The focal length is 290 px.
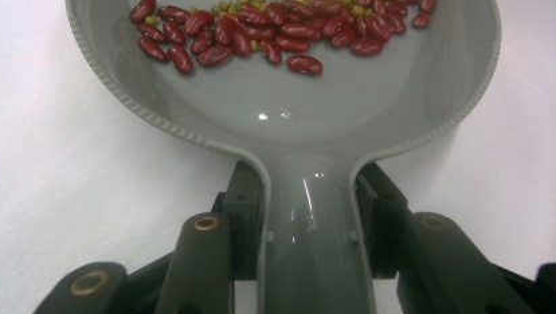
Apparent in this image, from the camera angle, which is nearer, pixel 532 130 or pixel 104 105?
pixel 104 105

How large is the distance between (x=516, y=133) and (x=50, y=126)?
223 mm

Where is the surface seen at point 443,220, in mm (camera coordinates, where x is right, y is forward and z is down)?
(40, 69, 15)

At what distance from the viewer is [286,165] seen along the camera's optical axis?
93 mm

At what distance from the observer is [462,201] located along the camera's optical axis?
0.432 ft

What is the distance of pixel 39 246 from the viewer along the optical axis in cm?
10.7

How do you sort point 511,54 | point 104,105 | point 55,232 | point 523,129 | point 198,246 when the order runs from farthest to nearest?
point 511,54
point 523,129
point 104,105
point 55,232
point 198,246

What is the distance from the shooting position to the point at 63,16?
0.148 meters

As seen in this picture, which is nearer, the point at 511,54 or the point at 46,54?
the point at 46,54

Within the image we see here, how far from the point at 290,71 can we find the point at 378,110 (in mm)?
42

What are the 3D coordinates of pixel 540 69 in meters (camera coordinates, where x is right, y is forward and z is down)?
(0.153, 0.170, -0.051)

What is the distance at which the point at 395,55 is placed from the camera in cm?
14.9

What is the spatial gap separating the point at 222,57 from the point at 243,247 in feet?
0.284

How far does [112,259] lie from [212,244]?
0.068 metres

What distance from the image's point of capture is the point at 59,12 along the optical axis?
0.148 metres

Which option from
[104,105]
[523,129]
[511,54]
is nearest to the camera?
[104,105]

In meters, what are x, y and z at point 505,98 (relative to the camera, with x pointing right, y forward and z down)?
(0.125, 0.160, -0.032)

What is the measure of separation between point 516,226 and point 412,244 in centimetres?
10.2

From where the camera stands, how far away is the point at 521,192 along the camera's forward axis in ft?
0.448

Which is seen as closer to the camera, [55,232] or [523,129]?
[55,232]

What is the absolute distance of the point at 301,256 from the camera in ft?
0.247

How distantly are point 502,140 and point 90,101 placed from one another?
0.659 feet

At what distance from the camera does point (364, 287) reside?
0.070 m
